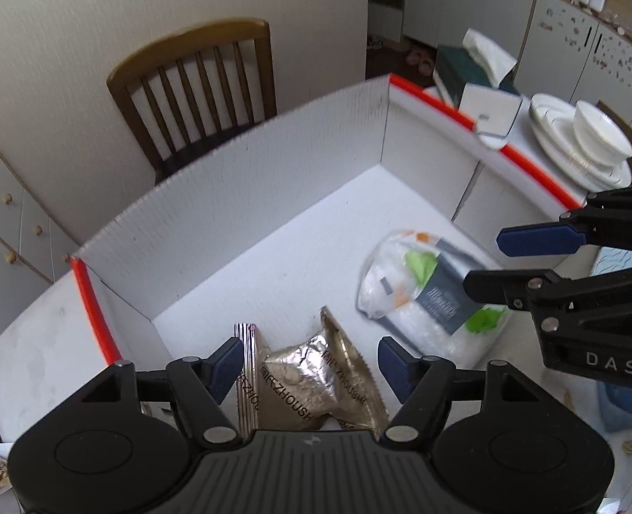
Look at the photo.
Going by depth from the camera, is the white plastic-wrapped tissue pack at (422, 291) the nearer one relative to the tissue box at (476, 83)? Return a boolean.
true
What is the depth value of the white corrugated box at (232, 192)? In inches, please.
8.3 inches
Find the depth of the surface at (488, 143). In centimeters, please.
19.5 centimeters
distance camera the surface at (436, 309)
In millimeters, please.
203 millimeters
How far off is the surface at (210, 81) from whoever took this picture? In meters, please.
0.773 meters
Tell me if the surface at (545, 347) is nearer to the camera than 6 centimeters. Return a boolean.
false
